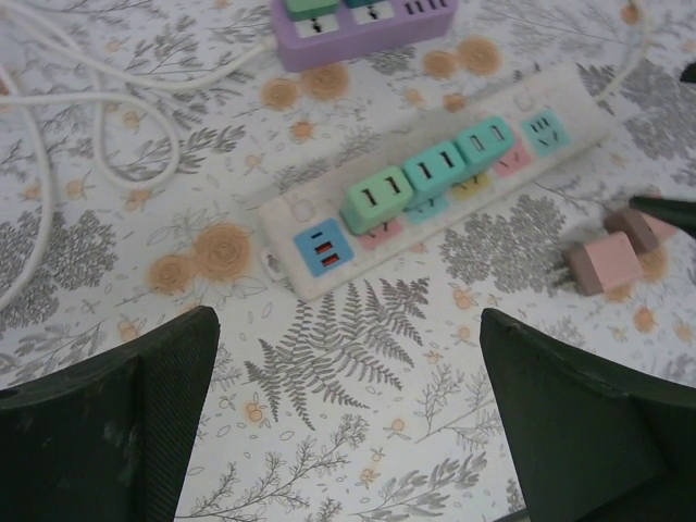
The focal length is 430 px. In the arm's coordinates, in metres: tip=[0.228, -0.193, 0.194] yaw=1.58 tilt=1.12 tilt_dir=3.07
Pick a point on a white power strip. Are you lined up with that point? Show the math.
White power strip: at (566, 99)
Going straight down, the gripper lands at: (311, 343)
Error right in the picture ≈ 0.209 m
Error up in the picture ≈ 0.204 m
Picture right, in the arm's axes = (cos(yaw), sin(yaw)) = (cos(1.58), sin(1.58)) = (-0.009, 1.000)
Picture up, in the arm's axes = (-sin(yaw), cos(yaw)) = (-1.000, -0.009)
Move = error right × picture right + error up × picture up = 0.209 × (-0.009, 1.000) + 0.204 × (-1.000, -0.009) = (-0.206, 0.207) m
Target = tip + move = (0.228, -0.193) + (-0.206, 0.207) = (0.022, 0.014) m
Length of the move = √((-0.206)² + 0.207²) = 0.292 m
Lined up (within 0.02 m)? 0.292 ≥ 0.02, so no
